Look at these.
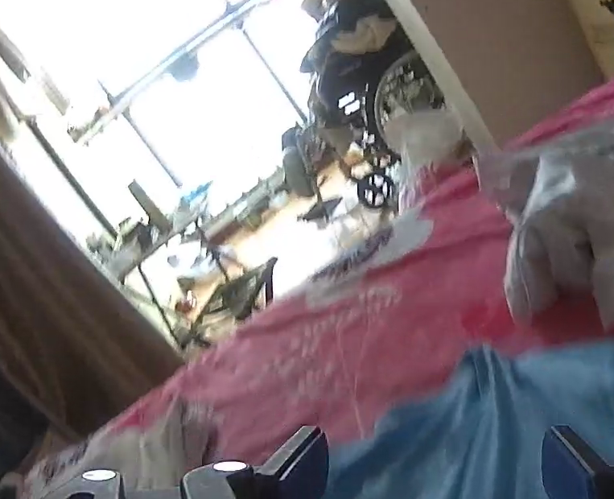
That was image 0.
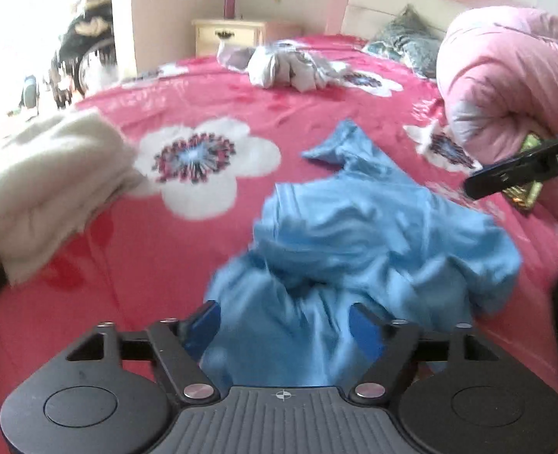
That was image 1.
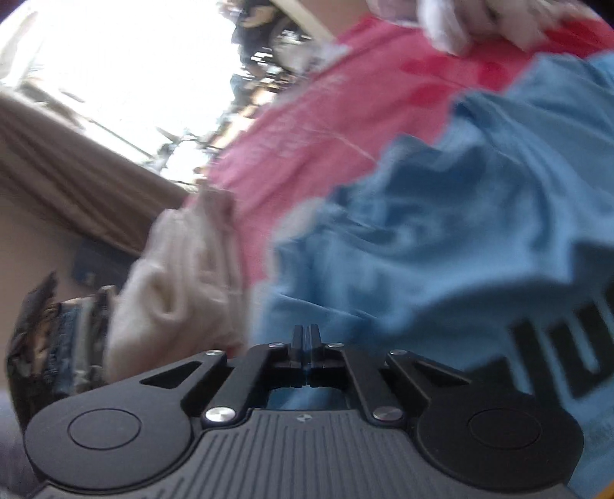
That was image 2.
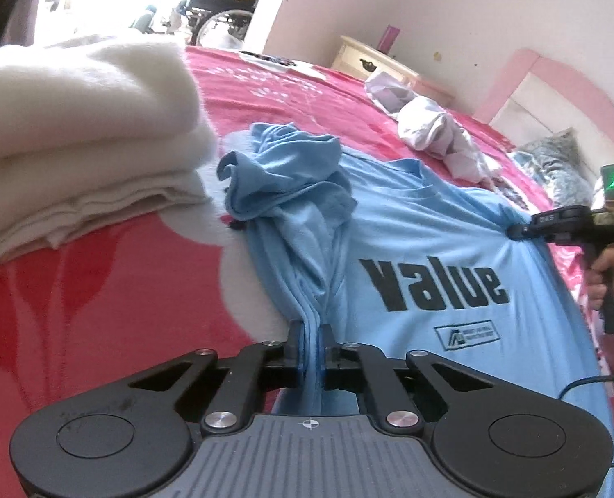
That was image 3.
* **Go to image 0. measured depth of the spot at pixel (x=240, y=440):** 2.1 feet.
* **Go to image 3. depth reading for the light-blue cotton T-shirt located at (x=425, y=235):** 0.9 feet.
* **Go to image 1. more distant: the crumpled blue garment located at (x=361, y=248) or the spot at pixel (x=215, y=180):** The spot at pixel (x=215, y=180).
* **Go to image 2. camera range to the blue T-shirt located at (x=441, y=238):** 0.6 feet.
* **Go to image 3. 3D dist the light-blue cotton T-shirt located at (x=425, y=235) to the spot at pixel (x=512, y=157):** 3.2 feet.
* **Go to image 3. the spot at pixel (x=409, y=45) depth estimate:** 4.7 feet.
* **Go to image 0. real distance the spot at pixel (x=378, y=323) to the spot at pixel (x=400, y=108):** 5.0 feet.
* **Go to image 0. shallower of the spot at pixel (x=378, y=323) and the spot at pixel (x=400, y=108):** The spot at pixel (x=378, y=323).
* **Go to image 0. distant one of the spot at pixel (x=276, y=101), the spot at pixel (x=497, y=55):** The spot at pixel (x=276, y=101).
